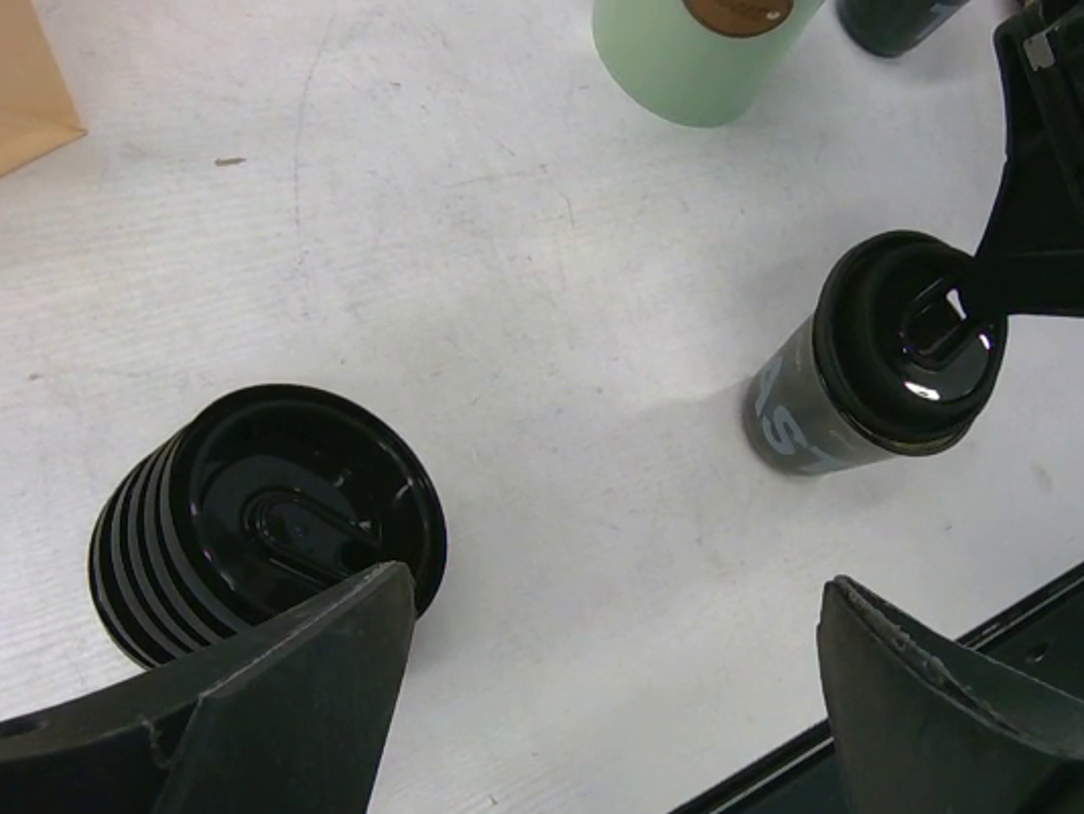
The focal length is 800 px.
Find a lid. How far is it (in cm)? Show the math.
Pixel: (293, 492)
Opposite edges: (168, 510), (435, 493)
Size in the image = √((435 - 168)² + (510 - 493)²) = 268 px
Real size ≈ 8.4 cm
Depth = focal length · real size / size in the image = 800 · 8.4 / 268 = 25.1 cm
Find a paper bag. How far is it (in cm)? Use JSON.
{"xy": [37, 120], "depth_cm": 31.1}
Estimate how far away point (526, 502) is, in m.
0.368
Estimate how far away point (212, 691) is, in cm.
8.6
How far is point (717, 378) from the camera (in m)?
0.420
